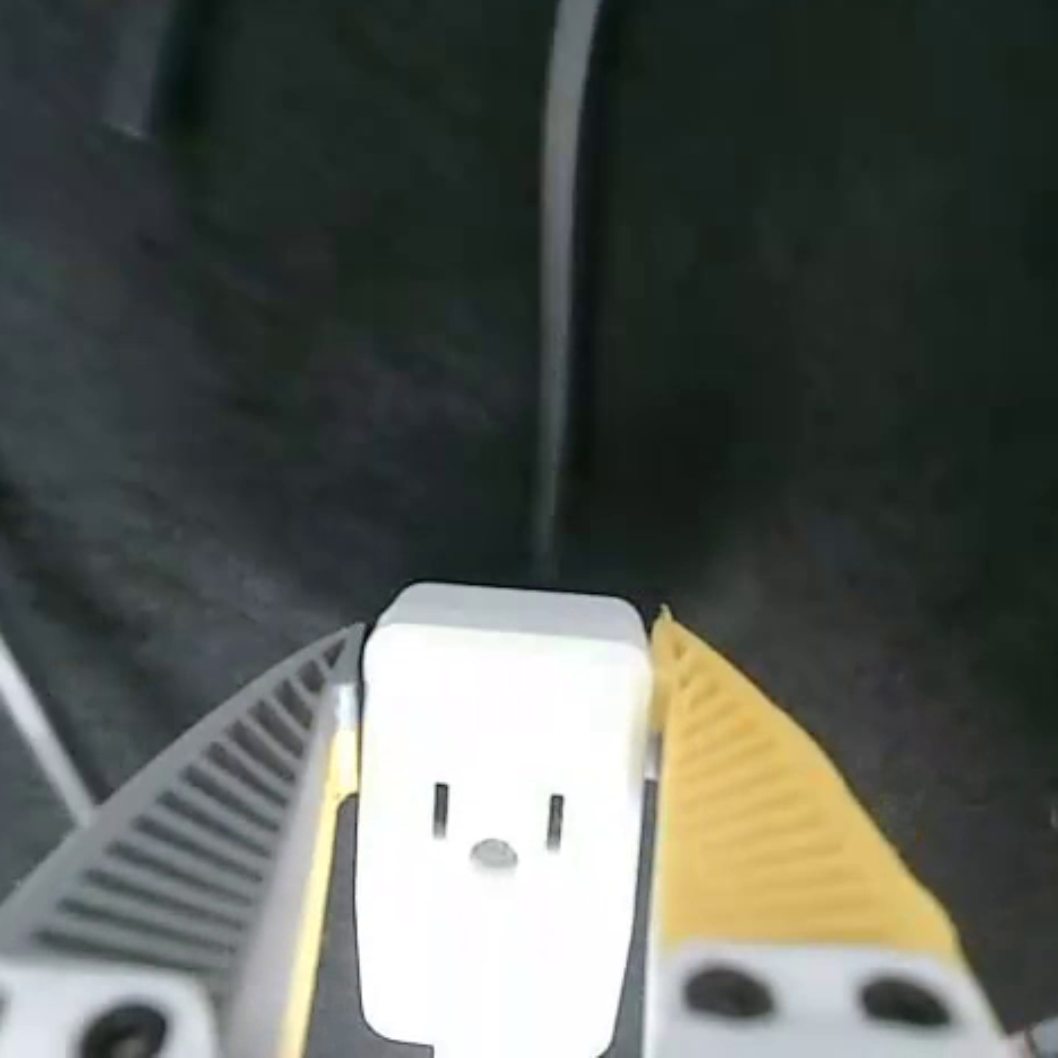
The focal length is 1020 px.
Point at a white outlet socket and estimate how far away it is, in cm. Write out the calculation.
Position in the image: (503, 810)
Edge pixels: (357, 816), (639, 830)
Apparent span = √((639 - 357)² + (830 - 816)²) = 282 px
Actual span ≈ 3.1 cm
Distance from the camera = focal length · actual span / apparent span = 1020 · 3.1 / 282 = 11.2 cm
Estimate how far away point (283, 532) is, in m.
0.124
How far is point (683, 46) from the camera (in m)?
0.101
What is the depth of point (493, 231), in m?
0.109
